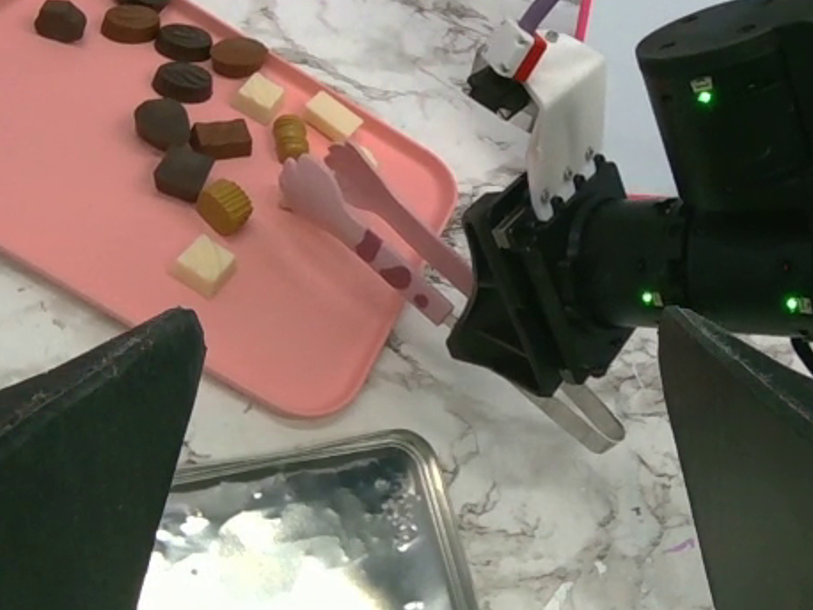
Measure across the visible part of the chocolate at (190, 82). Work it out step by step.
Real size: about 3.5 cm
Opposite edges: (153, 82), (212, 82)
Size in the image = 212 - 153 = 59 px
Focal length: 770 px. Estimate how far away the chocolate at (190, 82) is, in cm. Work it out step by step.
Distance = focal length * real size / size in the image = 770 * 3.5 / 59 = 45.7 cm
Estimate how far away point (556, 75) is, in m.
0.310
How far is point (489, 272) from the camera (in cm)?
35.2
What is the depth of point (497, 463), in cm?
44.2
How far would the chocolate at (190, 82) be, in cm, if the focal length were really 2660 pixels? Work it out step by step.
Distance = focal length * real size / size in the image = 2660 * 3.5 / 59 = 157.8 cm
